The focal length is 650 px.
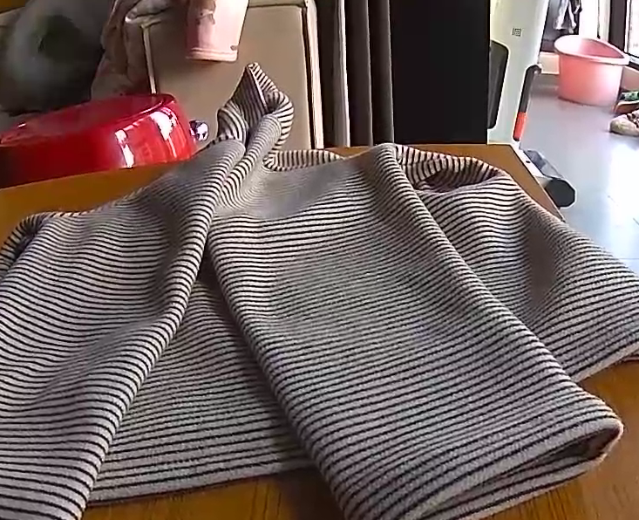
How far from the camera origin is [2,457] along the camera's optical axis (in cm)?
20.3

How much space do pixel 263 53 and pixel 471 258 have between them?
0.66 m

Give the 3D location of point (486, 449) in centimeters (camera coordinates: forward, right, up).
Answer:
(18.0, 4.9, -5.5)

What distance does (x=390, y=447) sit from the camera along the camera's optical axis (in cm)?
18.9

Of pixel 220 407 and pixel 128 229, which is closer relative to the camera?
pixel 220 407

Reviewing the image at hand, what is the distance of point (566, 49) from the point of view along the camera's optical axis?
327.1cm

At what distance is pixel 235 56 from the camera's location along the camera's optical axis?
868 mm

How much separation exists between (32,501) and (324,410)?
102 mm

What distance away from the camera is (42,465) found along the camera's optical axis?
19.7cm

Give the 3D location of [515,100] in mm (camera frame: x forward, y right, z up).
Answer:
(1734, 530, 463)

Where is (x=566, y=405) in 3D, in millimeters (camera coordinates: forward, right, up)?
(190, 77, -44)

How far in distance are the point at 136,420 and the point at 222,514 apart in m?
0.06

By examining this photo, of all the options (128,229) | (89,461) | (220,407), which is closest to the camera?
(89,461)

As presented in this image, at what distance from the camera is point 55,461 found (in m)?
0.20

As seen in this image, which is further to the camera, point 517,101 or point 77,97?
point 517,101

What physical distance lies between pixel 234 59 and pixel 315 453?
30.28 inches

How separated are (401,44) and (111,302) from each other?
3.776ft

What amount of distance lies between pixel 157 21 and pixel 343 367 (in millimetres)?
799

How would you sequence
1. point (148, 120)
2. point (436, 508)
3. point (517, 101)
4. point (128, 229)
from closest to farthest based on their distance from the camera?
point (436, 508)
point (128, 229)
point (148, 120)
point (517, 101)

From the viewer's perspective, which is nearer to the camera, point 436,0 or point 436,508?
point 436,508

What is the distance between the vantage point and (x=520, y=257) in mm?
314

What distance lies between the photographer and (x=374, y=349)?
24.3 cm

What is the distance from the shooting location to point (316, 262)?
318mm
